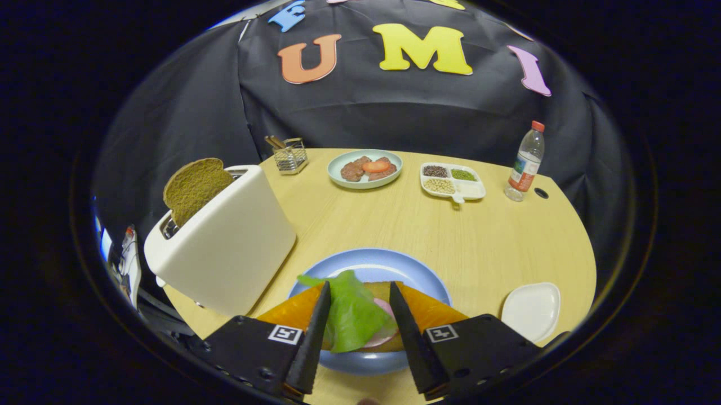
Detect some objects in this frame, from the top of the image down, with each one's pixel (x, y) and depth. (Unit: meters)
- metal wire basket: [290, 160], 0.487 m
- tomato slice: [379, 166], 0.464 m
- brown meat patty: [353, 171], 0.470 m
- white divided tray: [464, 190], 0.372 m
- blue plate: [369, 264], 0.252 m

